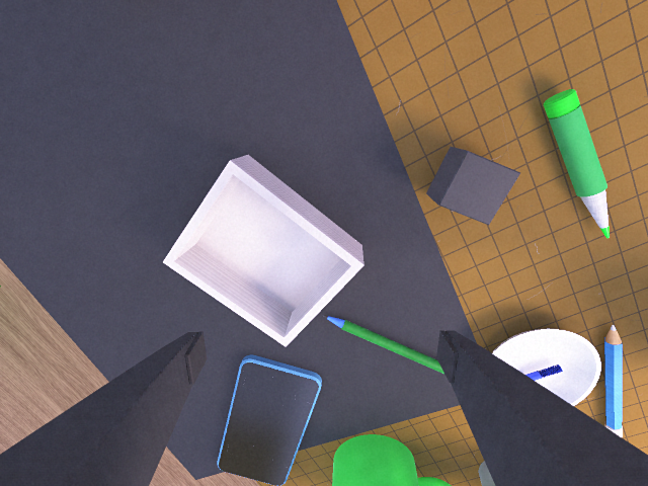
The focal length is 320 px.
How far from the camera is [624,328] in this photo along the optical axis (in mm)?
237

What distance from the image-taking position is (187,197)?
22.6 cm

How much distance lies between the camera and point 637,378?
9.91 inches

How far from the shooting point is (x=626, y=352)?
9.62 inches

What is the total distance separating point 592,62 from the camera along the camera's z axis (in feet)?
0.591

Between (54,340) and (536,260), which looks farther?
(54,340)

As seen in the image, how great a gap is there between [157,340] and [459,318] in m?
0.251

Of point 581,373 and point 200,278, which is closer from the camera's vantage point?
point 200,278

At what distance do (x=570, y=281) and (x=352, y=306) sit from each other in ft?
0.514

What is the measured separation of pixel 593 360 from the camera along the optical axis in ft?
0.753

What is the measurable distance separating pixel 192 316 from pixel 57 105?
174mm

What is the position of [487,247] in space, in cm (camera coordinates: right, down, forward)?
(11.5, 0.3, 22.3)

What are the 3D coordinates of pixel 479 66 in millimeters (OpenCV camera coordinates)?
(90, -103, 185)

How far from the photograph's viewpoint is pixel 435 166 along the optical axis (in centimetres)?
20.7

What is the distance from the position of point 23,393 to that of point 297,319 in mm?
1715

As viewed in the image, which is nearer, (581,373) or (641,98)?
(641,98)

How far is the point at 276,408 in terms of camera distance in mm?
281
